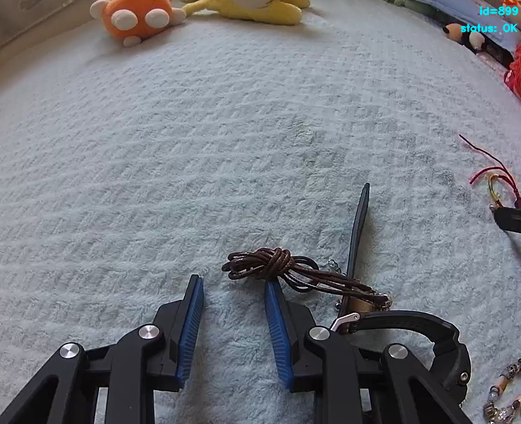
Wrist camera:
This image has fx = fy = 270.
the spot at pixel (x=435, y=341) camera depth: 91 mm.
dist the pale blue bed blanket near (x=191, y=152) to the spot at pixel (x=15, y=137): 230 mm.
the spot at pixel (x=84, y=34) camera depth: 395 mm.
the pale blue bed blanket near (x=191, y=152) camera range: 174 mm.
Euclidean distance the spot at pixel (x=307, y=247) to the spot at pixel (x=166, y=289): 76 mm.
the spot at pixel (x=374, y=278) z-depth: 131 mm.
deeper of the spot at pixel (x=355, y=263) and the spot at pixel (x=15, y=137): The spot at pixel (x=15, y=137).
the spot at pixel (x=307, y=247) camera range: 139 mm.
